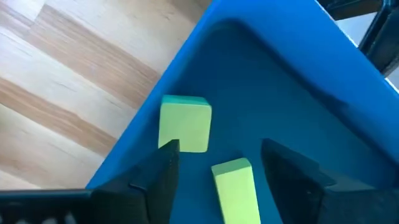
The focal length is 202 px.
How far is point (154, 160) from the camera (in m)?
0.08
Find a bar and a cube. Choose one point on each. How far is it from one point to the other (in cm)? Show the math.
Bar: pixel (236, 182), depth ≈ 14.9 cm
Cube: pixel (184, 122), depth ≈ 11.6 cm
Difference across the image ≈ 5.8 cm
Depth difference = 14.9 − 11.6 = 3.3 cm
Distance = √(difference across the image² + depth difference²) = √(5.8² + 3.3²) = 6.7 cm
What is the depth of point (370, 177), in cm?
19.6
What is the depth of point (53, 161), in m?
0.15
